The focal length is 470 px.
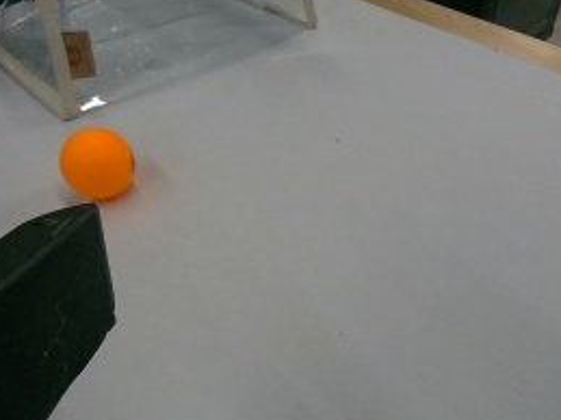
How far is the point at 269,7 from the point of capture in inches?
19.50

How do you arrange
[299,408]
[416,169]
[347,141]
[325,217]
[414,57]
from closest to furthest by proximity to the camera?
[299,408] < [325,217] < [416,169] < [347,141] < [414,57]

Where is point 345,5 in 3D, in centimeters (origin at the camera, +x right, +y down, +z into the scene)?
(6.9, -21.6, 50.1)

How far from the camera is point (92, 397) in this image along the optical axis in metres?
0.192

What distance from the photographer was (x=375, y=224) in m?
0.256

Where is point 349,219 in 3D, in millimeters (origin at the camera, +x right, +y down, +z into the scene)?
(39, 6, 261)

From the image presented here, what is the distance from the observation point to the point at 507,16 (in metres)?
1.542

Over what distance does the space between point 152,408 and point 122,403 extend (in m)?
0.013

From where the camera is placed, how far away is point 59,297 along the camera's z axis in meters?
0.074

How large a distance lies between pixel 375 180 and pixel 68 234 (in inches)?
8.95

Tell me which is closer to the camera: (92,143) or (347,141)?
(92,143)

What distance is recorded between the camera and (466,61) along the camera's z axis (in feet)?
1.304

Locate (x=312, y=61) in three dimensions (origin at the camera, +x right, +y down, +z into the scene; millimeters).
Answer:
(29, -128, 410)

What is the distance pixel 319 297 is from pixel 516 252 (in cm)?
10.6

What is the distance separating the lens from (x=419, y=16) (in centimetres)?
51.9

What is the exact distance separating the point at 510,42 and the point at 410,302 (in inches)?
14.05

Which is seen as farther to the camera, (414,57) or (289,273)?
(414,57)

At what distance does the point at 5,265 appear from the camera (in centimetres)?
6.8

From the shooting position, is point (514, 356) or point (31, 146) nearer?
point (514, 356)

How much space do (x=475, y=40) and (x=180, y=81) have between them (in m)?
0.291

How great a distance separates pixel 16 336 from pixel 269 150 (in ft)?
0.845

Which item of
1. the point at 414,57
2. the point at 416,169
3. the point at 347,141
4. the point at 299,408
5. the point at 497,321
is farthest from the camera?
the point at 414,57

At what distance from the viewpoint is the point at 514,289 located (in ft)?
0.716
